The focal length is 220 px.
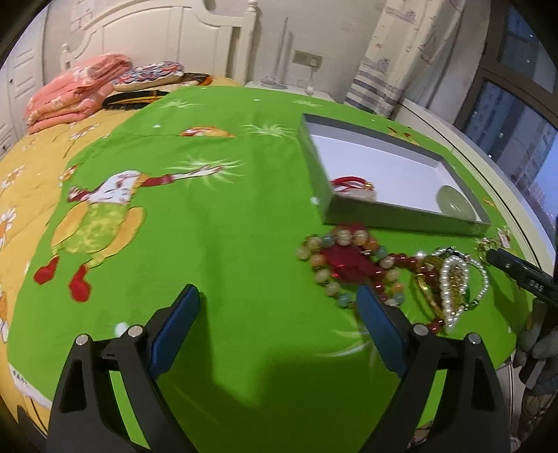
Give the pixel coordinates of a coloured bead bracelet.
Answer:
(349,265)

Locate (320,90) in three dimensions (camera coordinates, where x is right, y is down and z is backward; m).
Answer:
(0.271, -0.899, -1.159)

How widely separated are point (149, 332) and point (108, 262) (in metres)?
0.089

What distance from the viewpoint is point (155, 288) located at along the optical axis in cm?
11.7

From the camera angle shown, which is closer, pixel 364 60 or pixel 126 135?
pixel 126 135

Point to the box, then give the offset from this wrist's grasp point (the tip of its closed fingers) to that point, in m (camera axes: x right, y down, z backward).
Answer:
(398,216), offset (0.108, -0.046, -0.042)

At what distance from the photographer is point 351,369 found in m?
0.105

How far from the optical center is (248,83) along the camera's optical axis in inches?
41.99

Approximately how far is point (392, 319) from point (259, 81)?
4.563 ft

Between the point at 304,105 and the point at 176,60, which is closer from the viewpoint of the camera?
the point at 304,105

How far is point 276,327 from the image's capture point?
0.118 m

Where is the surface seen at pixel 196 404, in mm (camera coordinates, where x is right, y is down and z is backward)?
(-43, 93, -79)

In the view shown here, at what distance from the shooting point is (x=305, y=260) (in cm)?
15.1

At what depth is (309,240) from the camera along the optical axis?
146 millimetres

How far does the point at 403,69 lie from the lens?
23.68 inches

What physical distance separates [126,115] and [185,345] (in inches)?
38.34

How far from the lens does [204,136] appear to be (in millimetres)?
238

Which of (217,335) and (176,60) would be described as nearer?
(217,335)

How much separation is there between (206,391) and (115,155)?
25.9 cm
